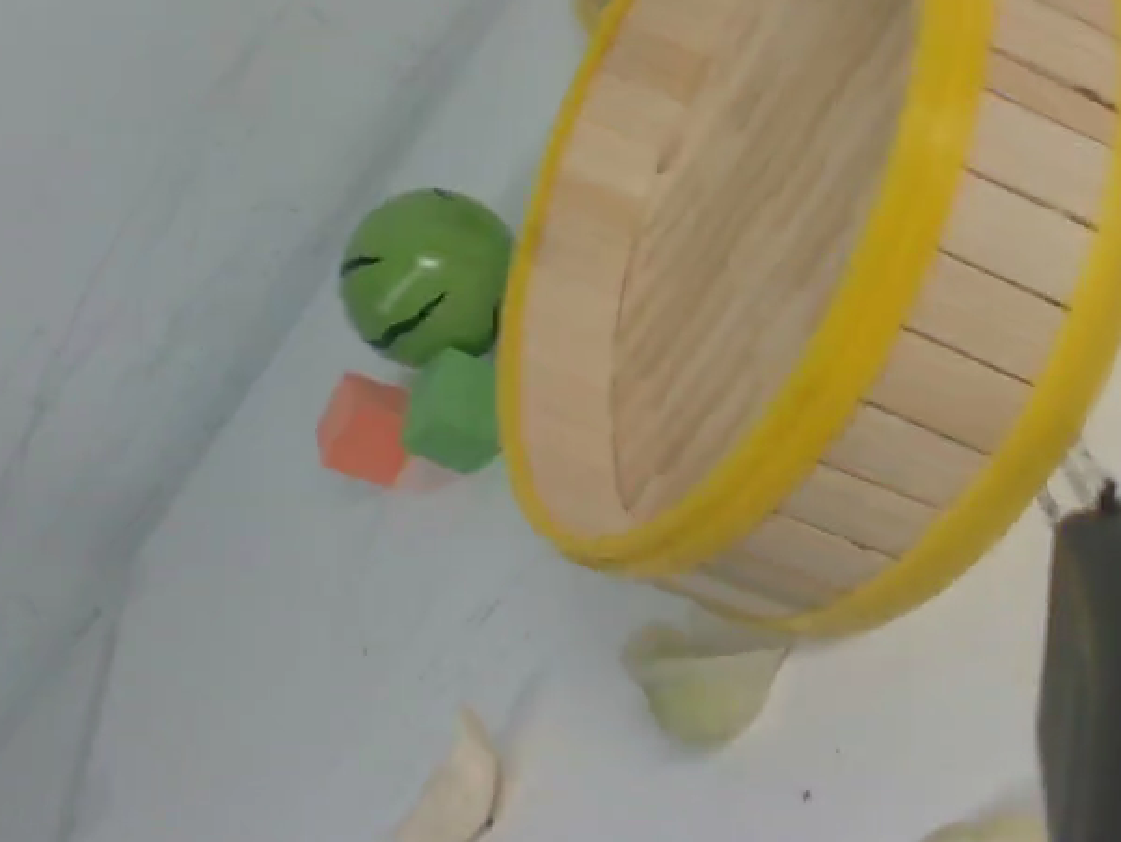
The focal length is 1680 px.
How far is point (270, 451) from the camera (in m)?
1.00
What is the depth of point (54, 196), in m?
0.98
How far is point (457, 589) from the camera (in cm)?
67.2
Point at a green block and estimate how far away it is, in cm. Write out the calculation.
Location: (453, 392)
Edge pixels: (450, 351), (450, 468)
Size in the image = 468 - 351 = 117 px
Actual size ≈ 4.8 cm
Depth = focal length * actual size / size in the image = 1680 * 4.8 / 117 = 68.9 cm
